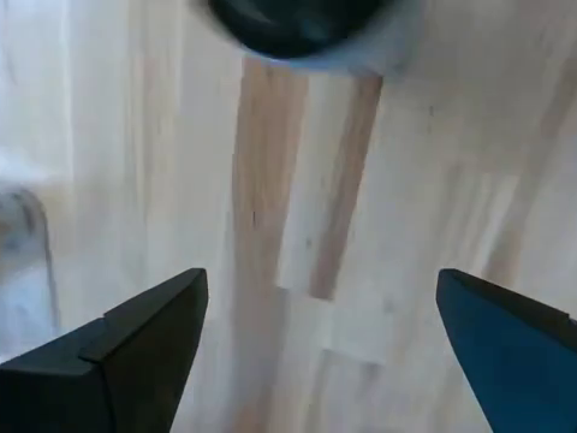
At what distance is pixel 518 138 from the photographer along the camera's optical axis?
214 mm

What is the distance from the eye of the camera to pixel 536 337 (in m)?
0.07

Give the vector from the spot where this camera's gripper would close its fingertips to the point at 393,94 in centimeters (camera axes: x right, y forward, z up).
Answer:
(5.0, 11.7, 9.1)

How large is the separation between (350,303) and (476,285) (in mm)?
190

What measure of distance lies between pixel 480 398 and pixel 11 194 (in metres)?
0.37

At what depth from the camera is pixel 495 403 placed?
8.2 cm

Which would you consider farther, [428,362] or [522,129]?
[428,362]

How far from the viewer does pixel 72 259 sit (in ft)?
1.13

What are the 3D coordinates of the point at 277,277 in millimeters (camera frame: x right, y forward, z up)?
(-8, 288, -45)

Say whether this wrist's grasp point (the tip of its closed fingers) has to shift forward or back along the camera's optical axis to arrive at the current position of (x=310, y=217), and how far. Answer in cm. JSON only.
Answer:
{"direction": "forward", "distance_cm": 15.6}

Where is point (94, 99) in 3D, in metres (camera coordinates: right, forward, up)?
(-0.143, 0.287, 0.086)

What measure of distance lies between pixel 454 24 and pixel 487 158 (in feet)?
0.25

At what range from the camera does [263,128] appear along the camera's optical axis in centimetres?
25.6

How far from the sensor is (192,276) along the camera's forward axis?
0.10 meters

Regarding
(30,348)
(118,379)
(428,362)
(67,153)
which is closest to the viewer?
(118,379)

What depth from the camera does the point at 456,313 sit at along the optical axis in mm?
97

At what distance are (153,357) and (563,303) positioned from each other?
0.25m

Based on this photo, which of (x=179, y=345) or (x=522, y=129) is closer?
(x=179, y=345)

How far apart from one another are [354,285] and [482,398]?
185mm

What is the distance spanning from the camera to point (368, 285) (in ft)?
0.88

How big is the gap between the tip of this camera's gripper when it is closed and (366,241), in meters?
0.15

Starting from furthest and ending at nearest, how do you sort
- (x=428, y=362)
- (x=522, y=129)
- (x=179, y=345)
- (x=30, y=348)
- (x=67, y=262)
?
(x=30, y=348) → (x=67, y=262) → (x=428, y=362) → (x=522, y=129) → (x=179, y=345)

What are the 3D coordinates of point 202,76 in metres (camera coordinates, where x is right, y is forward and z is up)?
(-0.057, 0.257, 0.092)

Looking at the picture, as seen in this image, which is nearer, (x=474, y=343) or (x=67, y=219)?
(x=474, y=343)

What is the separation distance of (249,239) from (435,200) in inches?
5.14

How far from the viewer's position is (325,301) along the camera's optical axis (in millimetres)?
282

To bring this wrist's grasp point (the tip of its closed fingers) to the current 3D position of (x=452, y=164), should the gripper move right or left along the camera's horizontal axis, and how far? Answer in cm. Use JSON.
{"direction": "right", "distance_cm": 8.6}
